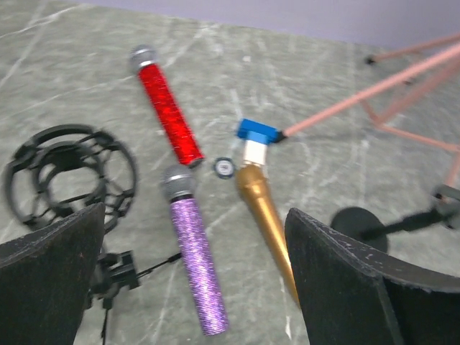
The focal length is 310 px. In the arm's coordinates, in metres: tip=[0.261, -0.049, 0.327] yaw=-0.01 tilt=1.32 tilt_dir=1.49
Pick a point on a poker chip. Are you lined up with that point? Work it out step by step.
Poker chip: at (223, 164)
Spot straight below the gripper: (144, 277)
Gap right in the image ≈ 0.115 m
Gap up in the image ≈ 0.185 m
Image right, in the arm's axes = (cos(yaw), sin(yaw)) = (cos(-0.01), sin(-0.01)) = (1.000, -0.010)
Image up, in the arm's axes = (-sin(yaw), cos(yaw)) = (0.010, 1.000)
Move = gap right × image right + gap up × image up = 0.115 × (1.000, -0.010) + 0.185 × (0.010, 1.000) = (0.117, 0.184) m
New position = tip + move = (0.261, -0.049) + (0.117, 0.184) = (0.378, 0.135) m
Length of the move = √(0.117² + 0.184²) = 0.218 m
Lined up (within 0.02 m)? 0.218 ≥ 0.02, so no
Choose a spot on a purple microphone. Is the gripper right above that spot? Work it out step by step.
Purple microphone: at (179, 181)
Spot straight below the gripper: (144, 277)
Gap right in the image ≈ 0.034 m
Gap up in the image ≈ 0.128 m
Image right, in the arm's axes = (cos(yaw), sin(yaw)) = (cos(-0.01), sin(-0.01)) = (1.000, -0.010)
Image up, in the arm's axes = (-sin(yaw), cos(yaw)) = (0.010, 1.000)
Move = gap right × image right + gap up × image up = 0.034 × (1.000, -0.010) + 0.128 × (0.010, 1.000) = (0.035, 0.128) m
New position = tip + move = (0.261, -0.049) + (0.035, 0.128) = (0.296, 0.079) m
Length of the move = √(0.035² + 0.128²) = 0.133 m
Lined up (within 0.02 m)? 0.133 ≥ 0.02, so no
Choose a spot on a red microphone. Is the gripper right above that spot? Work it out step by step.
Red microphone: at (143, 60)
Spot straight below the gripper: (144, 277)
Gap right in the image ≈ -0.036 m
Gap up in the image ≈ 0.339 m
Image right, in the arm's axes = (cos(yaw), sin(yaw)) = (cos(-0.01), sin(-0.01)) = (1.000, -0.010)
Image up, in the arm's axes = (-sin(yaw), cos(yaw)) = (0.010, 1.000)
Move = gap right × image right + gap up × image up = -0.036 × (1.000, -0.010) + 0.339 × (0.010, 1.000) = (-0.033, 0.339) m
New position = tip + move = (0.261, -0.049) + (-0.033, 0.339) = (0.228, 0.290) m
Length of the move = √((-0.033)² + 0.339²) = 0.341 m
Lined up (within 0.02 m)? 0.341 ≥ 0.02, so no
